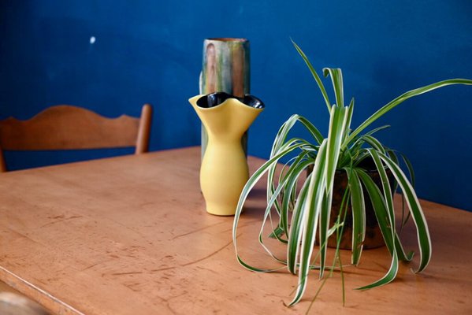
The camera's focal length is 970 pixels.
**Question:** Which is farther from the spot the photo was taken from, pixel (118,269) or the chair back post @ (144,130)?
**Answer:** The chair back post @ (144,130), it's more distant.

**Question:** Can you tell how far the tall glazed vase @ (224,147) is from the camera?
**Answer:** Around 189.2cm.

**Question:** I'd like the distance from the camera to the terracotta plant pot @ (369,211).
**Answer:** That's 173.5cm.

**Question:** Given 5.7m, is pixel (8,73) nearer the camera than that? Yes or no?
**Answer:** yes

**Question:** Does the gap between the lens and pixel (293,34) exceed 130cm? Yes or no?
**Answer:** yes

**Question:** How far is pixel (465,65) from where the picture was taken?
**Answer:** Approximately 199.9cm.

